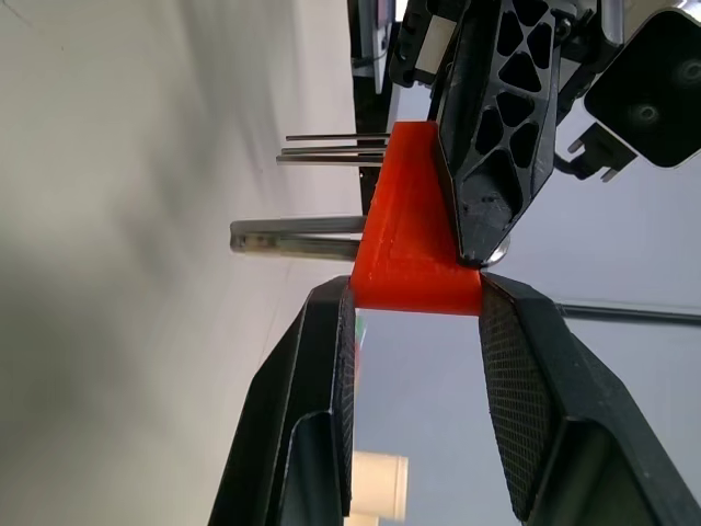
please estimate depth for the holder @ (417, 230)
No need to be exact. Don't use digits. Answer: ten centimetres
Say which is more distant from the camera: the surface at (450, 175) or the surface at (680, 155). Answer: the surface at (680, 155)
Which is further off, the surface at (540, 89) or the surface at (259, 382)? Answer: the surface at (540, 89)
How far is it from the surface at (680, 155) over to the surface at (367, 243)? No need to be exact. Don't use digits. Answer: twelve centimetres
I want to know how far the surface at (533, 311) is from the camera. No need to be exact. Don't use digits. Answer: seven centimetres
What's the straight distance from the surface at (259, 382) over to the holder @ (417, 230)? No need to be exact. Don't use digits. Answer: five centimetres
Give the depth of the surface at (566, 495) relative to the camera. No need to be exact. Don't use digits. Answer: six centimetres
At what distance from the camera does the surface at (367, 243) appear? No need to be exact. Don't use digits. Answer: ten centimetres
